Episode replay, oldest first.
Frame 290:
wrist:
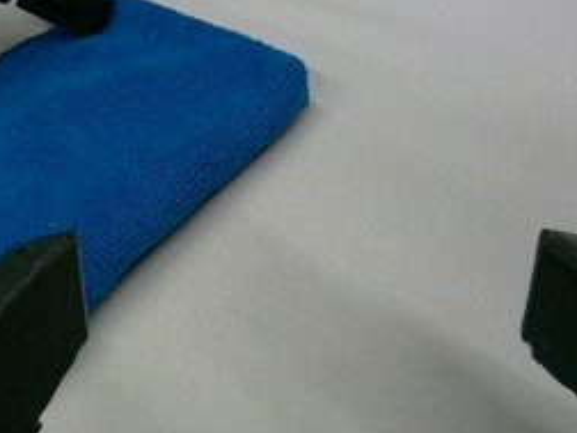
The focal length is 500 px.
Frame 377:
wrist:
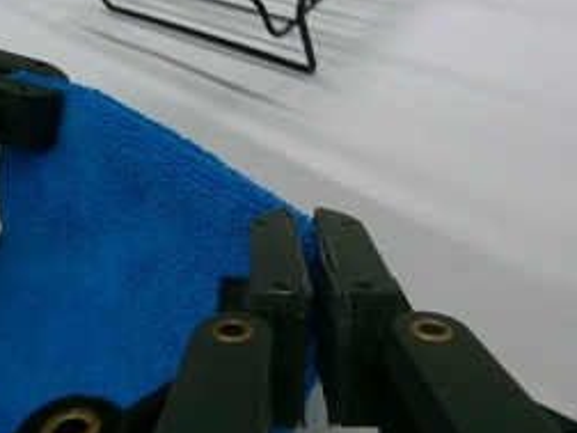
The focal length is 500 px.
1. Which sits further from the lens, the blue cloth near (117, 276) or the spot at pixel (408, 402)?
blue cloth near (117, 276)
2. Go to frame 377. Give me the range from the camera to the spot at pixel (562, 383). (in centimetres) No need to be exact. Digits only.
15
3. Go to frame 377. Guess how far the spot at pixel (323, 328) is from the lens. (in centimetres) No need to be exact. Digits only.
9
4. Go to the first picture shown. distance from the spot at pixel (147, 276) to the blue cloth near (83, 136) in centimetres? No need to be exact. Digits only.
7
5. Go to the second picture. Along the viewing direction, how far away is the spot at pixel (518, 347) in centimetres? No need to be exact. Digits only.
16
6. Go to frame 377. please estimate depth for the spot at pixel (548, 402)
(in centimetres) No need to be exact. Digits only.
15
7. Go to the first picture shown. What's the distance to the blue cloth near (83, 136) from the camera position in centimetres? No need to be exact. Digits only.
19
